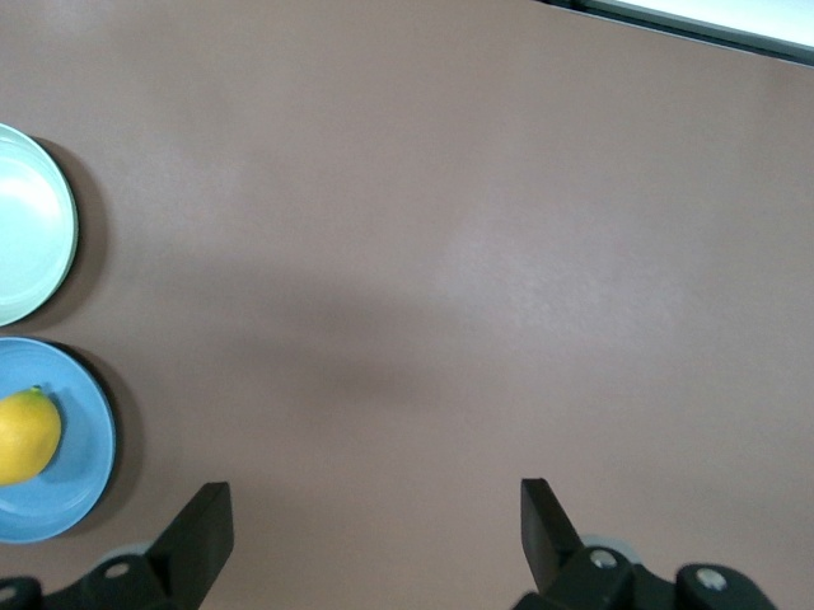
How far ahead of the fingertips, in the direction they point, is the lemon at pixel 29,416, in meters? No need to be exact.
0.27 meters along the approach axis.
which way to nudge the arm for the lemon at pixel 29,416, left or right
Left, as far as I can tell.
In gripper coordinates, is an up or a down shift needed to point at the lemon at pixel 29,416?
You'd move down.
